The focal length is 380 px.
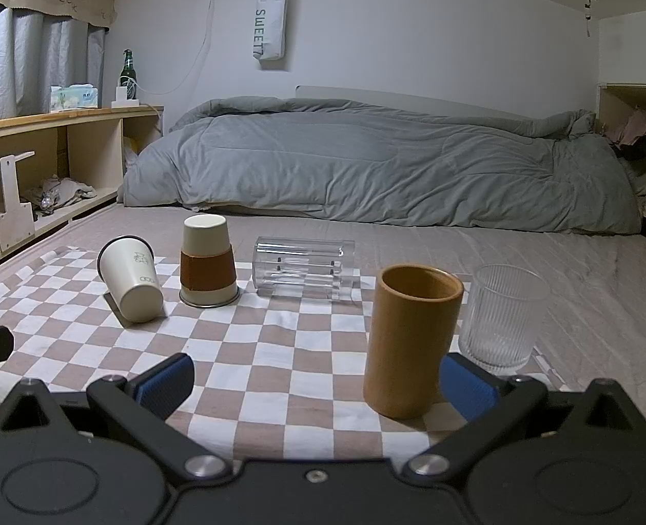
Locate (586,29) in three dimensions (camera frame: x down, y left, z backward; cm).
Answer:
(-107.6, -121.9, -120.4)

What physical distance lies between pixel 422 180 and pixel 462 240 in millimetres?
261

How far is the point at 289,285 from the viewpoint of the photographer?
1.767 feet

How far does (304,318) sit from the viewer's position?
1.514ft

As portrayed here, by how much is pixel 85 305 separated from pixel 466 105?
1459 mm

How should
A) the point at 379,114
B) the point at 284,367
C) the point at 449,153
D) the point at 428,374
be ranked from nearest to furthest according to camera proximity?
the point at 428,374 → the point at 284,367 → the point at 449,153 → the point at 379,114

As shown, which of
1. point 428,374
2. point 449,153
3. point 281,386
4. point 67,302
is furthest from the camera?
point 449,153

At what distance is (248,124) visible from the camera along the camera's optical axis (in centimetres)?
122.9

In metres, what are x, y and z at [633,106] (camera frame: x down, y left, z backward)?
(-0.732, -1.460, -1.238)

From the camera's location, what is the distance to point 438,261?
86.6 cm

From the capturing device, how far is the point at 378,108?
1364 millimetres

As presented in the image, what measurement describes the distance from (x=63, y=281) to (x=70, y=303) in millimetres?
76

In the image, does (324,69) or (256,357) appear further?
(324,69)

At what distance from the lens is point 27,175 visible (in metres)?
0.927

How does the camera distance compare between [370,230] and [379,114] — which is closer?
[370,230]

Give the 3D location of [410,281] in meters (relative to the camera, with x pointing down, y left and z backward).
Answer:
(0.016, -0.075, -0.324)

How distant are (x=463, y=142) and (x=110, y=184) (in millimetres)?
1259

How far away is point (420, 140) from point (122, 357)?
1.185 meters

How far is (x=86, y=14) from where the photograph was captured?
3.512ft

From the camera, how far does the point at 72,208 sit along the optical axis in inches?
36.41

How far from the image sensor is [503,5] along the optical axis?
1.209 metres

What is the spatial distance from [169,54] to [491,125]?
52.85 inches

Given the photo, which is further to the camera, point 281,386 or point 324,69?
point 324,69
